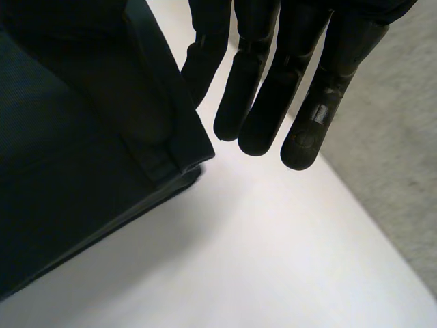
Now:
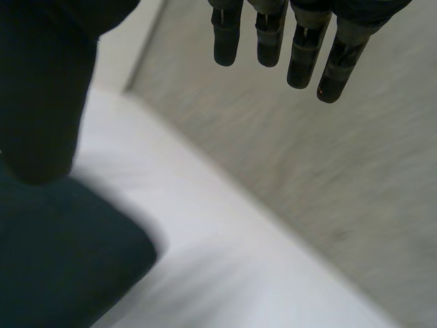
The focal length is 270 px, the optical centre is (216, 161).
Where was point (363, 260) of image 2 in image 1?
[346, 142]
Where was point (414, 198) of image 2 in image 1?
[418, 86]
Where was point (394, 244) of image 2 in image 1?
[380, 130]
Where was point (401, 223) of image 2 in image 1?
[394, 110]
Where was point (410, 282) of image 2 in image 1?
[381, 165]
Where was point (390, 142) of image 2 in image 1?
[419, 19]
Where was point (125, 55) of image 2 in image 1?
out of view
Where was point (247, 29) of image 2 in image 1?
out of view
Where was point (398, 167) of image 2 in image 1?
[415, 50]
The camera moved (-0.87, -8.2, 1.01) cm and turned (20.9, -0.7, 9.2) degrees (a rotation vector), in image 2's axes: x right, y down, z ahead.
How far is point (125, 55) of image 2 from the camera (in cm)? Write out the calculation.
Same point in image 1: out of view, so can't triangulate
Depth by eye ≈ 84.4 cm
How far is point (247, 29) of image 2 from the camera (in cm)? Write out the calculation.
Same point in image 1: out of view, so can't triangulate
Depth by eye ≈ 67.6 cm
